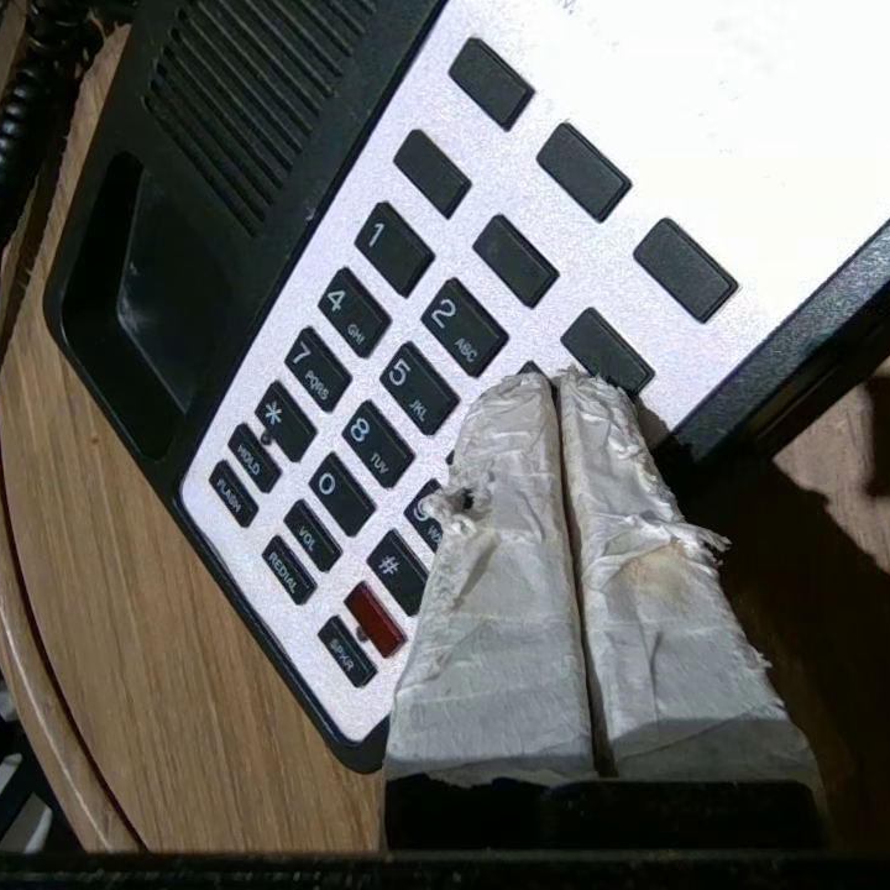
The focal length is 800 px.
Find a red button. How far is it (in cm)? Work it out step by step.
Position in the image: (362, 603)
Opposite edges: (352, 591), (396, 650)
Size in pixels = √((396 - 352)² + (650 - 591)²) = 74 px
True size ≈ 1.5 cm
Depth = focal length × true size / size in pixels = 800 × 1.5 / 74 = 16.2 cm
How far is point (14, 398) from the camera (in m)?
0.29
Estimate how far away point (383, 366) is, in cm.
14.8
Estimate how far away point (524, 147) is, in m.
0.12
